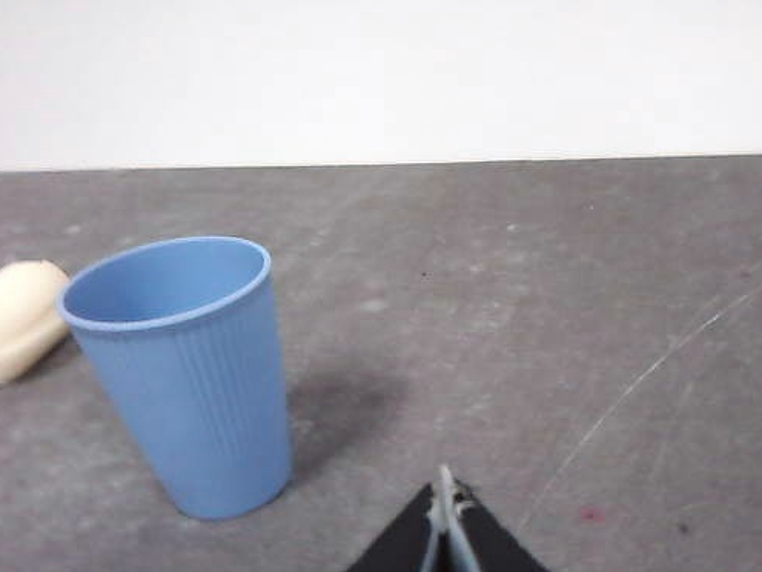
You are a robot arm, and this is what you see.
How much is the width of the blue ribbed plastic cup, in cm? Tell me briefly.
Just about 6.8 centimetres.
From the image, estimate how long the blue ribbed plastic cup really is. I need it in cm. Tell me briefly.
Somewhere around 12.4 centimetres.
